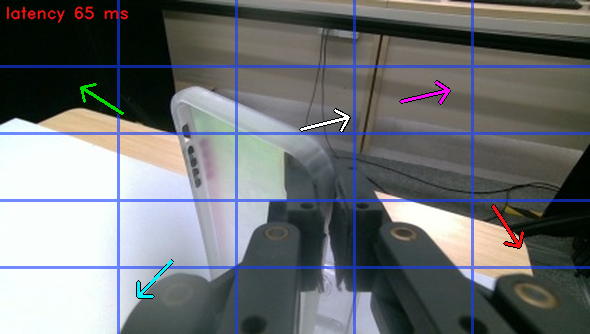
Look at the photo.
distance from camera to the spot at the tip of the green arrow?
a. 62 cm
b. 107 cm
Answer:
b.
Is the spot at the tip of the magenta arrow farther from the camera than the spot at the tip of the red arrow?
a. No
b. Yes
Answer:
b.
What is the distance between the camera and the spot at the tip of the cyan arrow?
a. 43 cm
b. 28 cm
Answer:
b.
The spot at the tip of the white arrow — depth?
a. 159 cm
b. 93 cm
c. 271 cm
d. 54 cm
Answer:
a.
